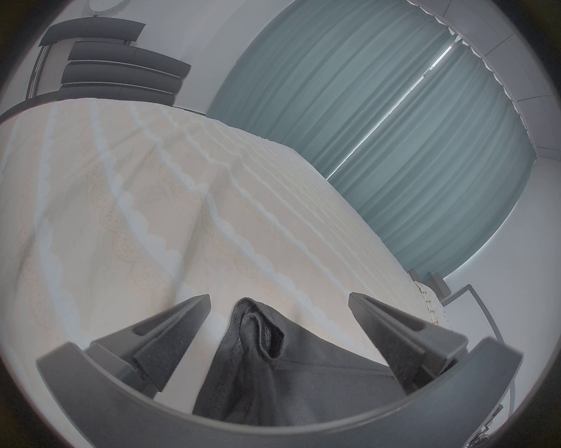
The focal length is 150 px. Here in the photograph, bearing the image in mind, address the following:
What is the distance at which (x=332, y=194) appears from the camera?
2.357 ft

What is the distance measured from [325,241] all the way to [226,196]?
0.654 feet

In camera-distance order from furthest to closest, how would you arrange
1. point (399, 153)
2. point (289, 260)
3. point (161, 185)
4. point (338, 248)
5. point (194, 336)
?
point (399, 153) → point (338, 248) → point (289, 260) → point (161, 185) → point (194, 336)

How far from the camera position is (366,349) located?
15.3 cm

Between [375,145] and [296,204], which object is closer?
[296,204]

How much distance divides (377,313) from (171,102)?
2069 millimetres

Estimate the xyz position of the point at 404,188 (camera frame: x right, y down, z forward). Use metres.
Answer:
(1.101, -0.313, 1.089)

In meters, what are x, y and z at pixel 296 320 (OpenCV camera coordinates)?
(0.015, 0.092, 0.129)

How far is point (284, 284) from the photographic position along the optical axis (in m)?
0.152

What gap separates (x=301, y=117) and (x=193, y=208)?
151.3cm

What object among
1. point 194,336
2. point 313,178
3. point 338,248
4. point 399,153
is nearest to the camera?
point 194,336

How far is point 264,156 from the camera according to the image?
1.385 feet

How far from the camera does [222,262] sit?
12.3cm

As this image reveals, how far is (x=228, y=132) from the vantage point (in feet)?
1.245

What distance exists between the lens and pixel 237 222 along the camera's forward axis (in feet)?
0.553

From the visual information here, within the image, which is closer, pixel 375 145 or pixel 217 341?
pixel 217 341

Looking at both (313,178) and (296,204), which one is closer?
(296,204)

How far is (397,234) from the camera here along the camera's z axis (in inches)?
48.67

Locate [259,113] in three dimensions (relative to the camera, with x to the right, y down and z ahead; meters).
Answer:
(-0.225, -1.186, 1.395)

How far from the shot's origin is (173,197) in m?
0.131

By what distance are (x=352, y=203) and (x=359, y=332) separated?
52.35 inches

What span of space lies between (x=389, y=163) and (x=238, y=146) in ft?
4.333

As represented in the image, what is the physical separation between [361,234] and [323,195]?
0.231 meters
